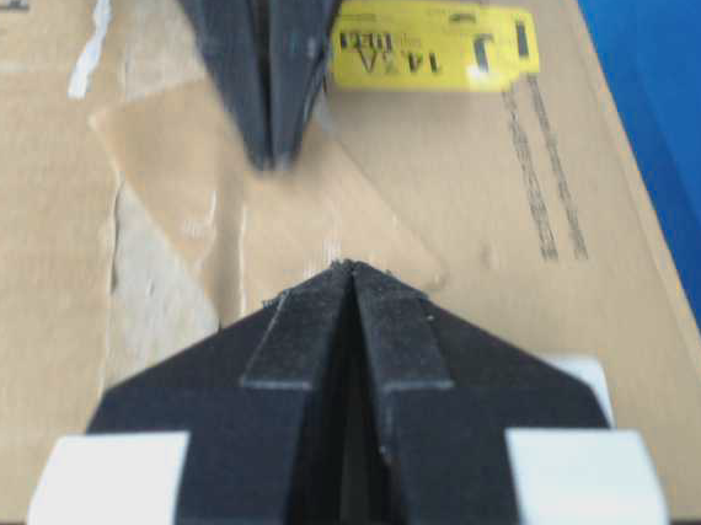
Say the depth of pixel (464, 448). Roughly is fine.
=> Approximately 71 millimetres
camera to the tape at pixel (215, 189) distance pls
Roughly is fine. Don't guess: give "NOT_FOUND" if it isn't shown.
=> Approximately 183 millimetres
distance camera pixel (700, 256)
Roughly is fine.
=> Approximately 321 millimetres
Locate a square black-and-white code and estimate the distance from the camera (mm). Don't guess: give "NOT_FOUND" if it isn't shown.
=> NOT_FOUND
